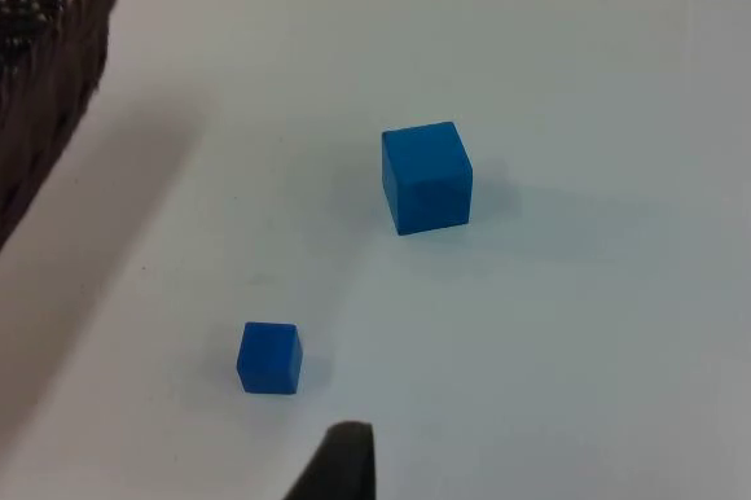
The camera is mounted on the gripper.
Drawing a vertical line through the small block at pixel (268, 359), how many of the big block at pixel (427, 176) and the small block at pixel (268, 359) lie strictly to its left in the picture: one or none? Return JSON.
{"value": "none"}

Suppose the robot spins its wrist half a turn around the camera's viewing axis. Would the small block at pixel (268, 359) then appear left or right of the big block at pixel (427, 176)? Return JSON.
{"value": "right"}

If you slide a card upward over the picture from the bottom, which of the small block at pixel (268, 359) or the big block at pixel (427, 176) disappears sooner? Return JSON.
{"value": "the small block"}

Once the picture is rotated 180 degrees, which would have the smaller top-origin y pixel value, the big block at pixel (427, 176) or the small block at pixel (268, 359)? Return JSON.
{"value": "the small block"}

